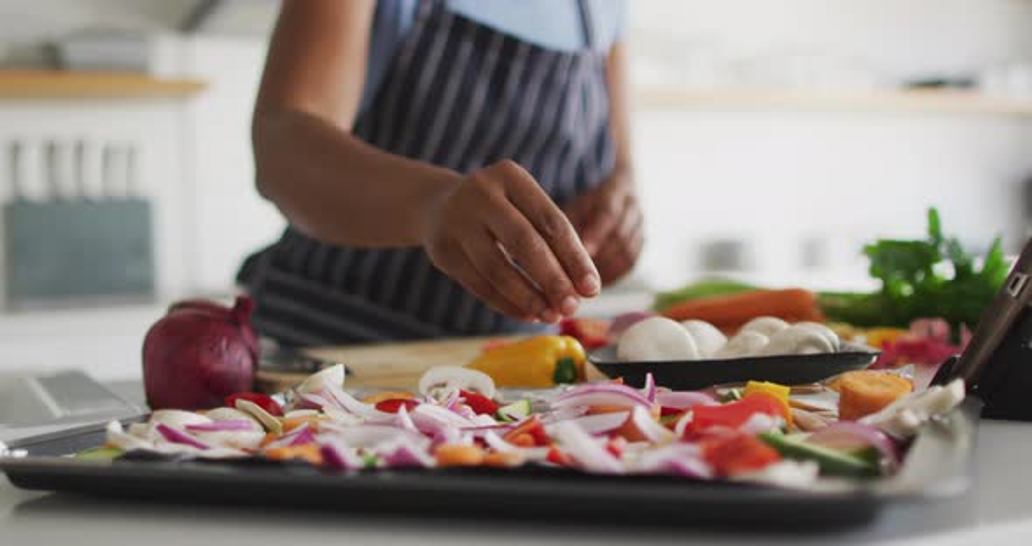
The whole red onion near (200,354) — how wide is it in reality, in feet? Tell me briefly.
Just about 0.2 feet.
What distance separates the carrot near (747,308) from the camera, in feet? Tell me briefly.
I'd say 5.0 feet.
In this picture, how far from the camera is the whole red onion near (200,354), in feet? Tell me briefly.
The depth is 4.0 feet.
